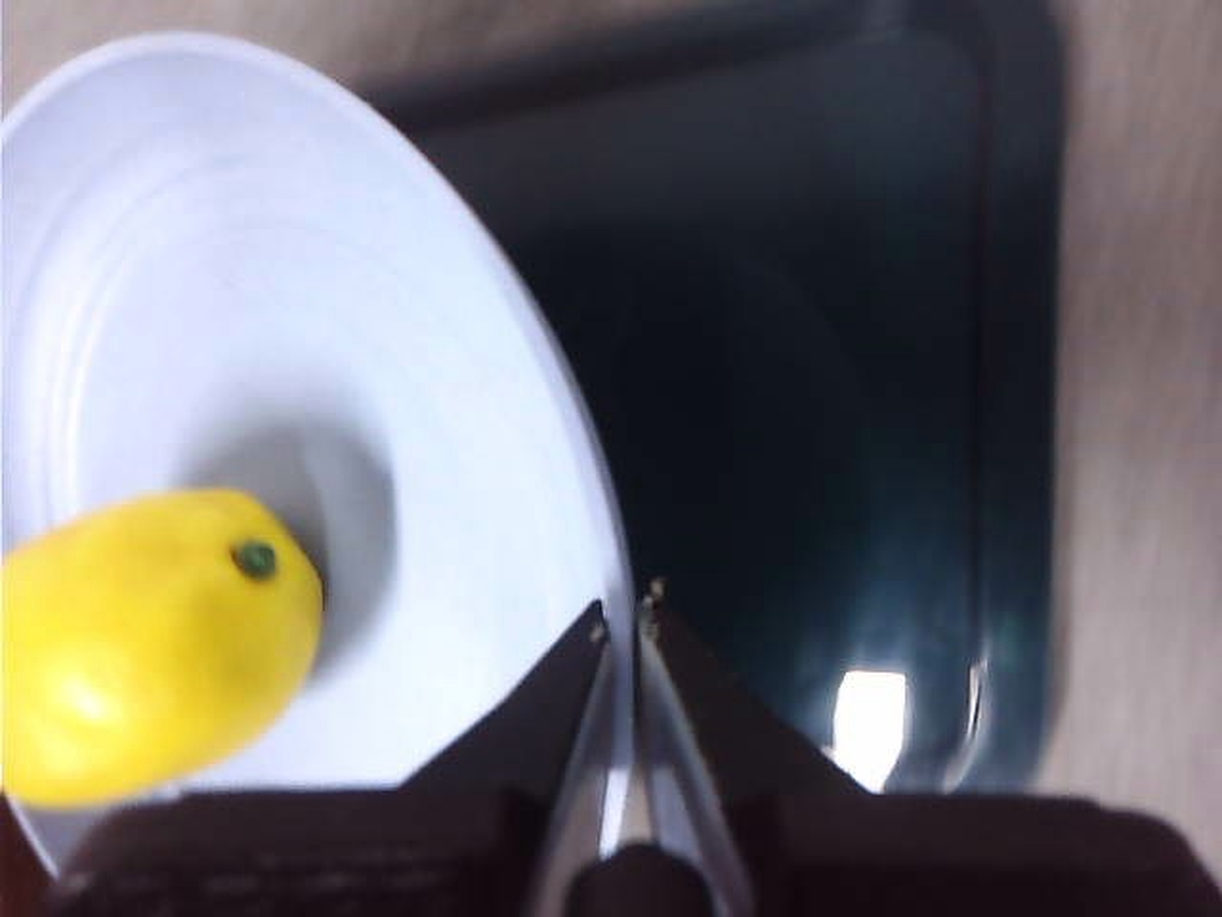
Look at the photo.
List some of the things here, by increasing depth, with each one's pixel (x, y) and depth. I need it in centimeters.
- yellow lemon: [147, 640]; 15.4 cm
- black tray: [791, 264]; 17.6 cm

